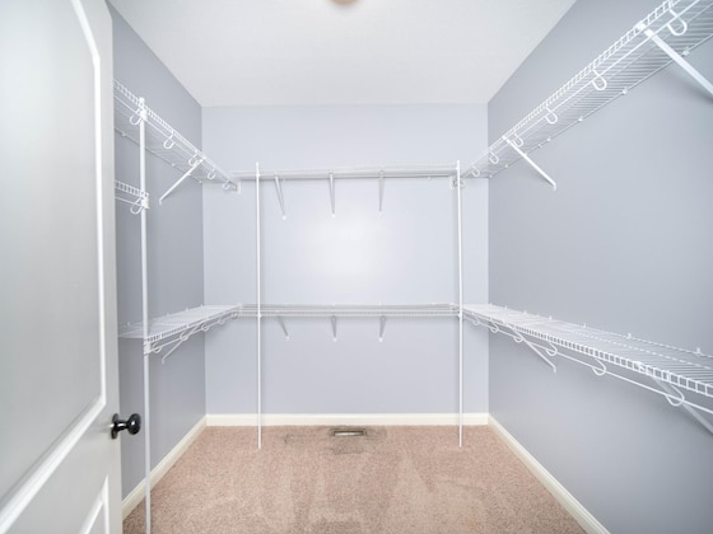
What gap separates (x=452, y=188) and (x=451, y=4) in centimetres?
113

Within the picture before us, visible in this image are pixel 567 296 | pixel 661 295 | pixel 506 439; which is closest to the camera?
pixel 661 295

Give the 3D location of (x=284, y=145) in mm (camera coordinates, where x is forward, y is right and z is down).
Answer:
(2369, -551, -923)

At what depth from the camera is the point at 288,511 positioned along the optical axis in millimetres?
1552

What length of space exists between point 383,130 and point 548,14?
110 centimetres

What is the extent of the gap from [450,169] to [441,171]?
0.07 m

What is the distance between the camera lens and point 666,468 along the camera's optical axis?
1142 millimetres

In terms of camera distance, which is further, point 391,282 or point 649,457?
point 391,282

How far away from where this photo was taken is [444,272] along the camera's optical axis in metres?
2.41

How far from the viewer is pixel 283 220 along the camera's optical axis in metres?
2.36

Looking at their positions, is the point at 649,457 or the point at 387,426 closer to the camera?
the point at 649,457

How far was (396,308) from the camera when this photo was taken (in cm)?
234

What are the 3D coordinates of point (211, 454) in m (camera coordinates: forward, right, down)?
(2.01, -0.94, 1.22)

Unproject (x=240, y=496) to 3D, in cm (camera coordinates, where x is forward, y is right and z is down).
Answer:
(165, -62, 122)

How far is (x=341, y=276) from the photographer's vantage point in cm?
239

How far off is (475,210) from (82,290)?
7.68 ft

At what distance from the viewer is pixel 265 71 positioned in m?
1.96

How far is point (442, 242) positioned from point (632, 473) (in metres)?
1.57

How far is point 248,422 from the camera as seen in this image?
2354 mm

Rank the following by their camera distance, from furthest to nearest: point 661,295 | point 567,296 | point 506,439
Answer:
1. point 506,439
2. point 567,296
3. point 661,295

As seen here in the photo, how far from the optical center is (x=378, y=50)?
1.79m

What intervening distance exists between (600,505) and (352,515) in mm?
1109

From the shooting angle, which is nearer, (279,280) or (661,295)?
(661,295)
